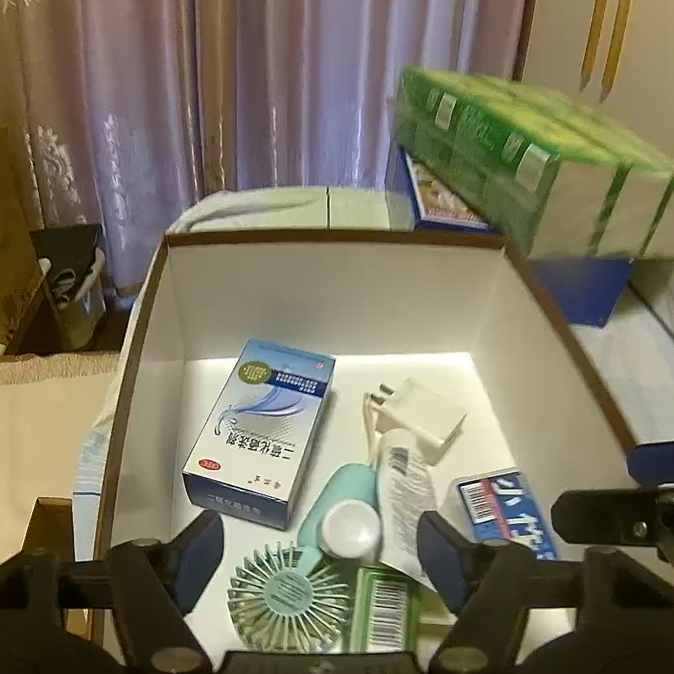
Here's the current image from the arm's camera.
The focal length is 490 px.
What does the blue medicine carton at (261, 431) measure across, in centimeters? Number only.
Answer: 6.7
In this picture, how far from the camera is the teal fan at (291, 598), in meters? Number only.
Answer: 0.233
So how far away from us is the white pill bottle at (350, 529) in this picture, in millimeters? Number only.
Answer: 220
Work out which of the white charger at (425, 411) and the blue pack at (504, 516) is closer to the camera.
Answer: blue pack
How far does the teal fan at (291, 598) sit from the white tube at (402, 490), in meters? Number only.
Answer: 0.084
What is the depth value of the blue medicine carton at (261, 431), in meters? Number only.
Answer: 0.294
